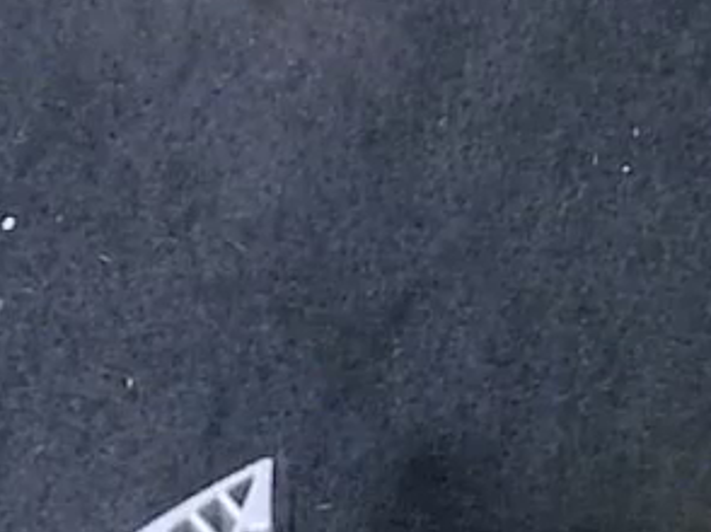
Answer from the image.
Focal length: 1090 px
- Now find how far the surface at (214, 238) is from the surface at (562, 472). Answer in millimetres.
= 61
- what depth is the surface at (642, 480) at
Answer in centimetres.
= 14.8
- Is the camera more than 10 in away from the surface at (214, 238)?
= Nope
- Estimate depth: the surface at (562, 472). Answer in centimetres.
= 14.9
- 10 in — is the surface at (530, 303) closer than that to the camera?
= Yep
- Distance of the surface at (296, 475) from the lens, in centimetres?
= 15.4
